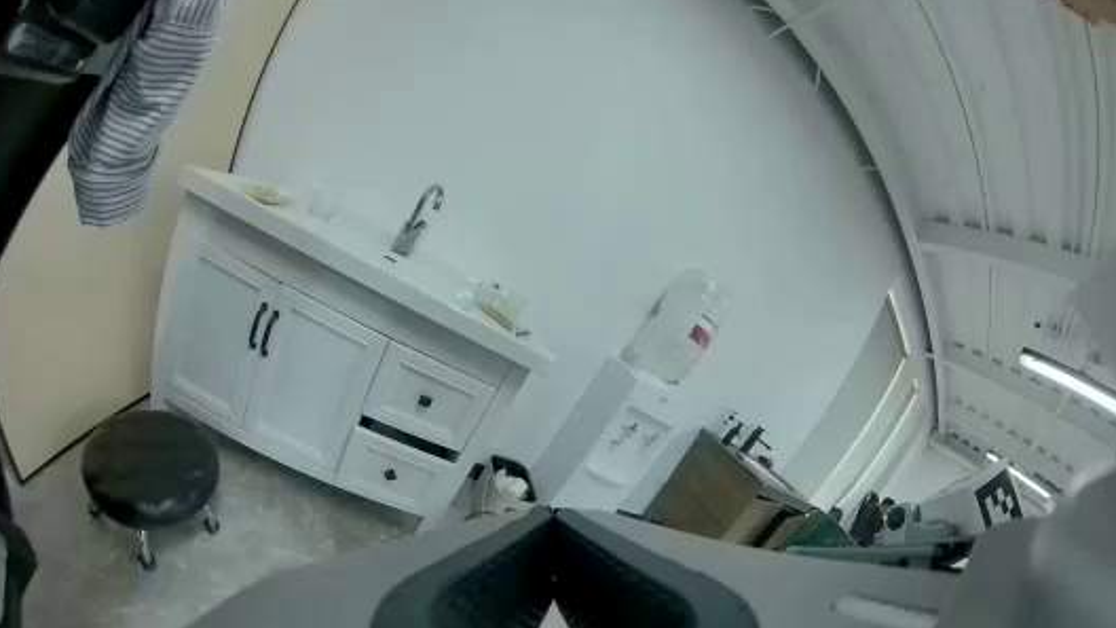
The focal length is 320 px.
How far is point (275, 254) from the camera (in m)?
0.562
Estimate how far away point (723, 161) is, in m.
1.191
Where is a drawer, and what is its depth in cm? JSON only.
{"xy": [419, 396], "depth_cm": 75.9}
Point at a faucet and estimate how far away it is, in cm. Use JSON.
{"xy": [406, 239], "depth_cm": 94.6}
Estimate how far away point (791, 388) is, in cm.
177.4
